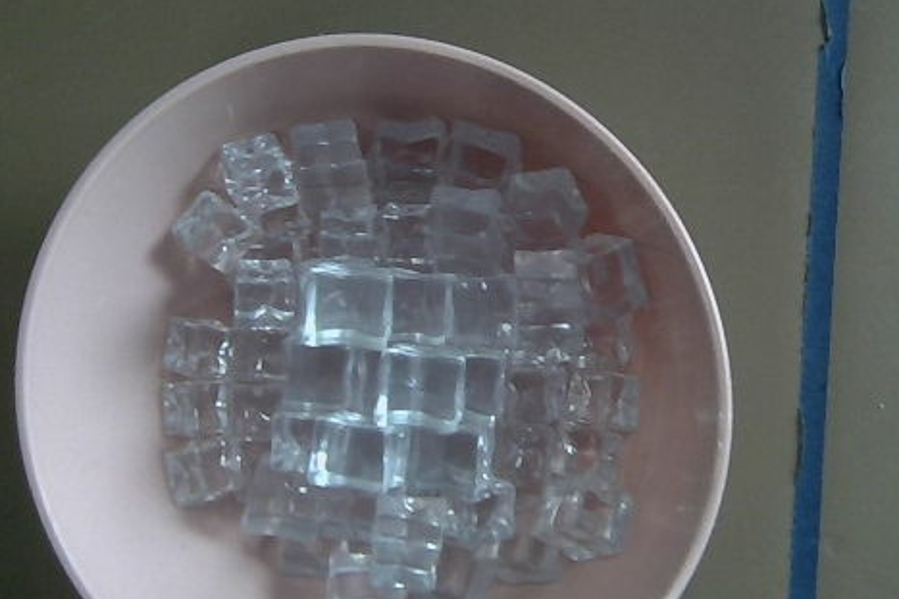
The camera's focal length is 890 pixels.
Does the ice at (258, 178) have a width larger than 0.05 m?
No.

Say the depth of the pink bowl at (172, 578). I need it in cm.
Approximately 28 cm.

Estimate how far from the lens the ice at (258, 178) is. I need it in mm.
Approximately 287 mm.

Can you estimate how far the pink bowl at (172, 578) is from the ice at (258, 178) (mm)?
Approximately 130 mm.

